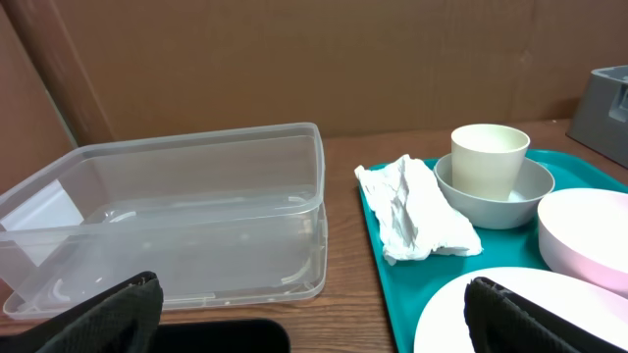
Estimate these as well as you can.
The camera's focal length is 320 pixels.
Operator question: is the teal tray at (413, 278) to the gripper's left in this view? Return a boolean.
false

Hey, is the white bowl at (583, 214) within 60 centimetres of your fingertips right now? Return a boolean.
true

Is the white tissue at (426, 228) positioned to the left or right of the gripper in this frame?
right

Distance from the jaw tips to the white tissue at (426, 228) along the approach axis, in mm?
approx. 171 millimetres

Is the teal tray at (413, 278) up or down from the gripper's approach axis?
down

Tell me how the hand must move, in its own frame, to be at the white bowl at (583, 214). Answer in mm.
right by 260 millimetres, down by 94 millimetres, forward by 189 millimetres

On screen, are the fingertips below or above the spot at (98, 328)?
above

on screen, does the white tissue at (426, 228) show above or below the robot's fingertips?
above

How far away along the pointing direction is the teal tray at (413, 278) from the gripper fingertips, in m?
approx. 0.155 metres

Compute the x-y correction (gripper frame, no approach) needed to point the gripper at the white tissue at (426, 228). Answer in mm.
right by 102 millimetres, down by 99 millimetres

